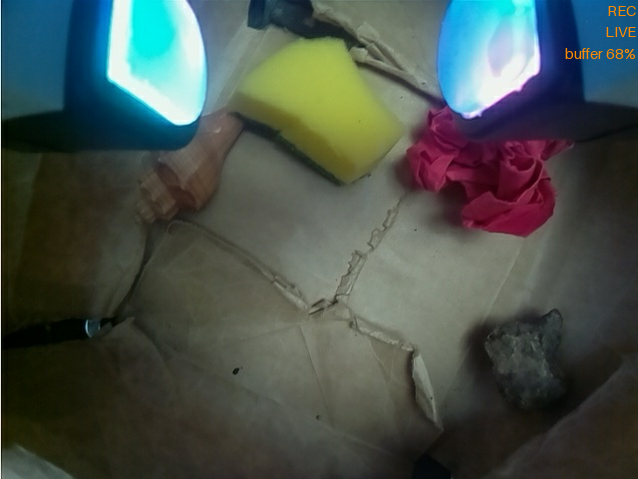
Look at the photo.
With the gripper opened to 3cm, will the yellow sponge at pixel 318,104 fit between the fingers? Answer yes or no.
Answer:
no
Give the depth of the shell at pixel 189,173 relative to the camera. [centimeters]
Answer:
about 12.9cm
